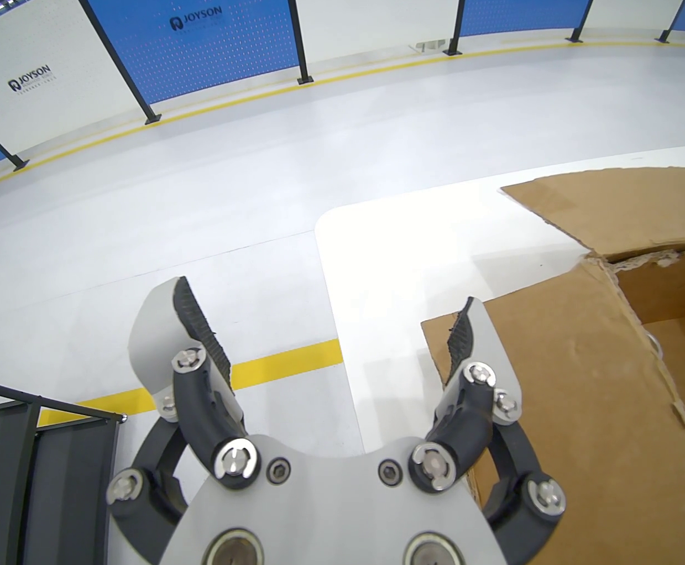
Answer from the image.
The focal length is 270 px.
Between the point at 276,297 and the point at 437,391, which is further from where the shot was taken? point at 276,297
What's the z-distance of the point at 235,111 from the camera in meters? Digits only. 2.09
Taking 0.7 m as the threshold, is the point at 315,255 beyond it from the camera? (Y/N) Y.
Please report the distance between the lens and the point at 176,247. Report lengths in meters. Digits only. 1.33
Relative to the camera, is the point at 573,70 nearer than the point at 78,550? (Y/N) N.
How far is the point at 78,550 located from the point at 573,70 in meters? Digits only. 4.05
